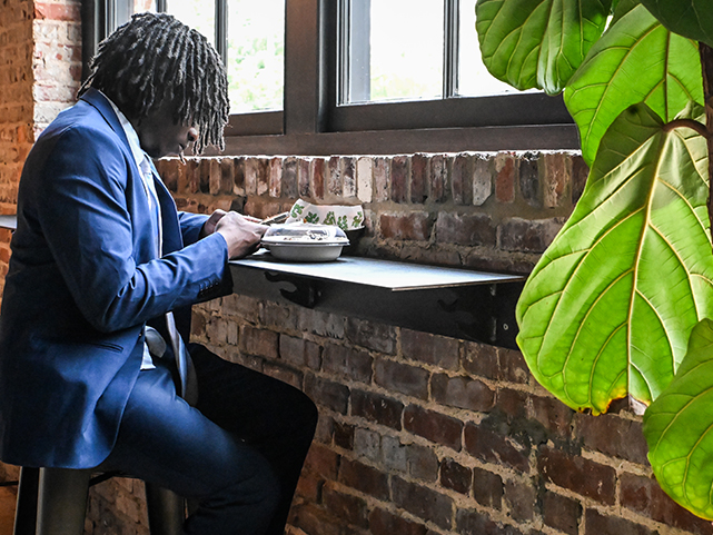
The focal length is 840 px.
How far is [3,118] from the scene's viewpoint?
3.55 metres

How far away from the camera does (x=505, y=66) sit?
3.37ft

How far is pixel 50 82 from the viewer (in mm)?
3327

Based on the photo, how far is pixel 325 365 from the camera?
212cm

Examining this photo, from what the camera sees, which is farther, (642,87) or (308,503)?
(308,503)

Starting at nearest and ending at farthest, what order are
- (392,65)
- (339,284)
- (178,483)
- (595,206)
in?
(595,206) < (339,284) < (178,483) < (392,65)

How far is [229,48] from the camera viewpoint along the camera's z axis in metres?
2.65

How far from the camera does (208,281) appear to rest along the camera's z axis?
1.78 m

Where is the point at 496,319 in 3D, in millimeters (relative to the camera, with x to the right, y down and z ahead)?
(252, 94, 1493)

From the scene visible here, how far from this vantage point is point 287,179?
2182 mm

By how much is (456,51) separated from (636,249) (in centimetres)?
115

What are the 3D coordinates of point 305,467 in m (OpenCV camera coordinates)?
(-0.13, 0.53, 2.20)

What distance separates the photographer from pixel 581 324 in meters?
0.90

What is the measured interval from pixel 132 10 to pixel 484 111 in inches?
73.5

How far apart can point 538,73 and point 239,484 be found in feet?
3.62

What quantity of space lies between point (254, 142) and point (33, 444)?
1.16 meters

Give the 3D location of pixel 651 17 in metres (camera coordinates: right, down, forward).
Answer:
(0.30, -0.26, 0.84)

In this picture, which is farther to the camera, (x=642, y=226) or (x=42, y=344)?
(x=42, y=344)

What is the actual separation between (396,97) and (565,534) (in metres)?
1.13

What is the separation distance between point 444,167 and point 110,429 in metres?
0.86

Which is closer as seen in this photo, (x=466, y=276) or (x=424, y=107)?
(x=466, y=276)

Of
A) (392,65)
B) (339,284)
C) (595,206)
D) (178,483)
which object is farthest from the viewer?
(392,65)

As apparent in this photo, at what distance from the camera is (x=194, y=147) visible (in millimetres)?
2132
